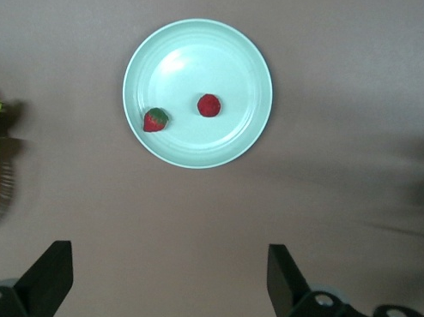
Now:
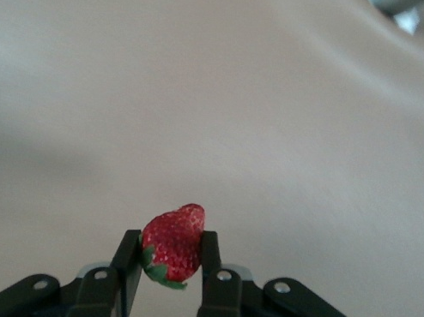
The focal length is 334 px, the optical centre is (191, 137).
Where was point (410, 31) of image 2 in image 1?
out of view
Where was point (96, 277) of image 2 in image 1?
on the gripper
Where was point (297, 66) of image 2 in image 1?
out of view
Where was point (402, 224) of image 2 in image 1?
out of view
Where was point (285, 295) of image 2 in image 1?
on the gripper
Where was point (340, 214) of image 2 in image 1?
out of view
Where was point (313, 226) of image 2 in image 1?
out of view
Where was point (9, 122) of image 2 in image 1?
[314, 78]
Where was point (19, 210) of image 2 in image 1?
[331, 134]
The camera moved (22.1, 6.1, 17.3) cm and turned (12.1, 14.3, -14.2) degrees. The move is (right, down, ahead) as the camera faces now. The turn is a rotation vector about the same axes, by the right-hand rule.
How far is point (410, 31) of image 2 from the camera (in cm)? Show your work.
In image 1: out of view, so can't triangulate
Depth by eye ≈ 35.6 cm
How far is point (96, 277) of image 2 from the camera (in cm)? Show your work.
In image 1: it moves with the camera, so can't triangulate
Depth by eye ≈ 11.6 cm
